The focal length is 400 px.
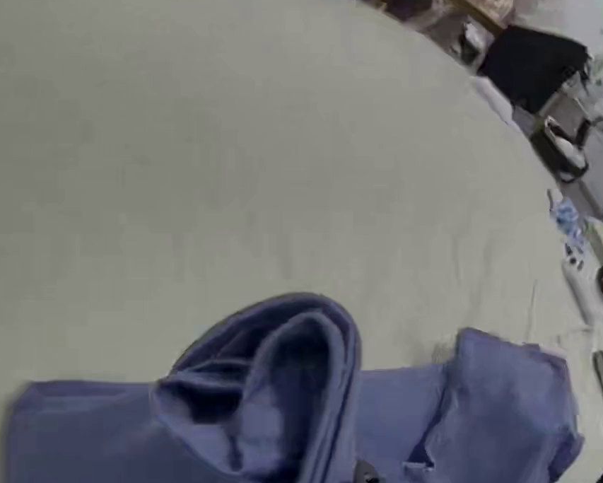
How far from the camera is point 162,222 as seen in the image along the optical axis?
26.4cm

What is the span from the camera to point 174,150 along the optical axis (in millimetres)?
308

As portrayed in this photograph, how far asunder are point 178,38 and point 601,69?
511.2 centimetres

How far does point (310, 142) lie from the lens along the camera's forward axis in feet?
1.349

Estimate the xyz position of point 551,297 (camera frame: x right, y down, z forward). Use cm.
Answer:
(39.1, 8.0, 54.7)

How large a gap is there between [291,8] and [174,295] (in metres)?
0.613

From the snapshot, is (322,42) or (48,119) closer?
(48,119)

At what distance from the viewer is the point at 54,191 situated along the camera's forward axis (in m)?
0.232

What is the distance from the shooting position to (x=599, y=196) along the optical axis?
3.912m

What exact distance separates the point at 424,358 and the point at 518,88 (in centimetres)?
164.4

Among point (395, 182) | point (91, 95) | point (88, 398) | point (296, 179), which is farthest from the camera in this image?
point (395, 182)

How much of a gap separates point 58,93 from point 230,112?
0.527 feet

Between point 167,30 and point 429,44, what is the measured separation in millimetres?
903

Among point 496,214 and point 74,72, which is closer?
point 74,72

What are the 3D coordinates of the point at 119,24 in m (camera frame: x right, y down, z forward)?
(-0.196, -0.239, 0.371)

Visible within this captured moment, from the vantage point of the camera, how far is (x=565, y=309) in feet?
1.825

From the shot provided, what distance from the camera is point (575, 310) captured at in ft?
1.924

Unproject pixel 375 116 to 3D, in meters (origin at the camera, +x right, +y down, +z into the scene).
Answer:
(0.100, -0.174, 0.536)

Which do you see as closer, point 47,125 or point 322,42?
point 47,125

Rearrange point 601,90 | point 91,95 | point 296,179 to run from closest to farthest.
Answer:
point 91,95 → point 296,179 → point 601,90

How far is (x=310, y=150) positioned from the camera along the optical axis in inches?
15.85

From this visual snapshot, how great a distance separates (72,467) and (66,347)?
0.209ft

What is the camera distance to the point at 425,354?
32.6 cm
